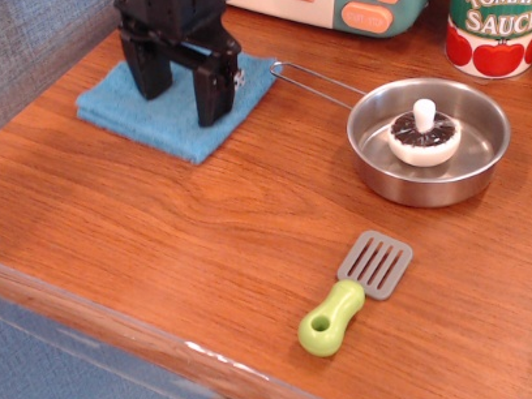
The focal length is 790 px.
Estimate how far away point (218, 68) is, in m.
0.497
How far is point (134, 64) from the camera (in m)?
0.532
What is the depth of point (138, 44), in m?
0.526
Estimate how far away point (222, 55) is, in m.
0.497
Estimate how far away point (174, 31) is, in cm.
49.5
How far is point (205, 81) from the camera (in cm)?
49.6
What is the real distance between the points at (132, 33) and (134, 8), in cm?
1.6
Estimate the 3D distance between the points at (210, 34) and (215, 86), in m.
0.032
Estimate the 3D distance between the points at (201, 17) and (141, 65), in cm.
6.0
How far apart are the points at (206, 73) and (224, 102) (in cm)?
4.1
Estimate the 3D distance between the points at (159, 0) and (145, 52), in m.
0.055
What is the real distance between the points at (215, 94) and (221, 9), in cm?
5.9
